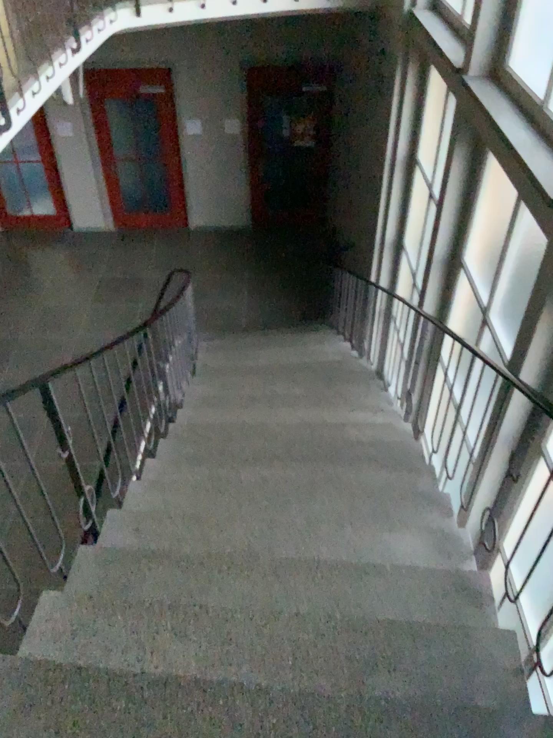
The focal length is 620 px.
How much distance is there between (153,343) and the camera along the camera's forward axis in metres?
3.83

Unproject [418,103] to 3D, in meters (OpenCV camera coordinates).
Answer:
(1.13, -2.04, 4.88)

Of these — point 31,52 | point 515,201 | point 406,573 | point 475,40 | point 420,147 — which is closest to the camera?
point 406,573

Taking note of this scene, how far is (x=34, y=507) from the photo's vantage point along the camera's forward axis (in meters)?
2.16

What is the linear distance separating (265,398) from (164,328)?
3.11 ft

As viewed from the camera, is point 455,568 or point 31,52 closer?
point 455,568

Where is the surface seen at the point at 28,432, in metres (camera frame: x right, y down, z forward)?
(-0.84, 0.24, 2.09)

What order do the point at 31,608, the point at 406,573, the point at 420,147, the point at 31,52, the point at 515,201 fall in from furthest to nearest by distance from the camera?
the point at 420,147, the point at 31,52, the point at 515,201, the point at 406,573, the point at 31,608

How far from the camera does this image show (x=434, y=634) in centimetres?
203

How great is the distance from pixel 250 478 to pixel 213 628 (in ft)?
4.10

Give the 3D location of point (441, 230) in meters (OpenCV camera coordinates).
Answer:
(1.15, -0.91, 4.28)

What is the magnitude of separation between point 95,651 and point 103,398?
1171mm

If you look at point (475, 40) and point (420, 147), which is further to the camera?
point (420, 147)

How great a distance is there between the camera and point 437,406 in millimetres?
4535

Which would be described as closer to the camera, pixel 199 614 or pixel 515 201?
pixel 199 614

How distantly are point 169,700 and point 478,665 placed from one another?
942mm

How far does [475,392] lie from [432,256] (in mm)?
1021

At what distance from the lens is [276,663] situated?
6.24 ft

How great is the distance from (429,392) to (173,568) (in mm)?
2871

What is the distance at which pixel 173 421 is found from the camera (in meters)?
4.09

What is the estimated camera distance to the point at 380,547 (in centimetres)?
258

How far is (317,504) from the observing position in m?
2.96

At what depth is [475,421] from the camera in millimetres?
3975
